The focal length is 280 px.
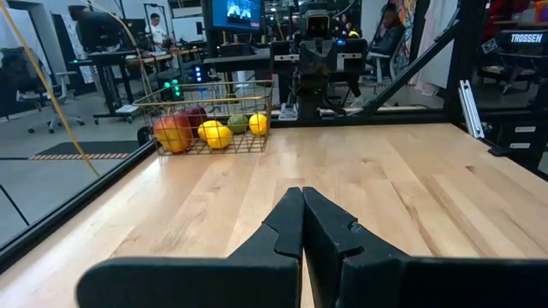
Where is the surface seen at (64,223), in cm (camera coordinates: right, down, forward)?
(-30.9, 9.7, 40.1)

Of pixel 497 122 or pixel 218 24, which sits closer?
pixel 497 122

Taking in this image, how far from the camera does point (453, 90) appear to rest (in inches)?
26.94

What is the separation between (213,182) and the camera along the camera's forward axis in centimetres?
49.1

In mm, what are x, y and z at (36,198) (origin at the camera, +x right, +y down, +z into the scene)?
(-2048, 350, 2342)

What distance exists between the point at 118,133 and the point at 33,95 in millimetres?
2035

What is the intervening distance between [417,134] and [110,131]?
175.12 inches

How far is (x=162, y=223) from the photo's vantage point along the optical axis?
38.7 centimetres

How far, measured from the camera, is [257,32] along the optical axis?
70.62 inches

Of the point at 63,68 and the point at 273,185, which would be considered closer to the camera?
the point at 273,185

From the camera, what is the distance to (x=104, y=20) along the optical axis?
164.16 inches

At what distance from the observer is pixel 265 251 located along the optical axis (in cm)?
6.1

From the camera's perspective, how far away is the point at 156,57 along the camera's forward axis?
181.49 inches

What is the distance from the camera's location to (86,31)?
13.190 feet

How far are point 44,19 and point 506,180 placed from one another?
6.22m

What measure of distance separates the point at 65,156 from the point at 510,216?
3.99 m

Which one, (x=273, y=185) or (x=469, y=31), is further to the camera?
(x=469, y=31)
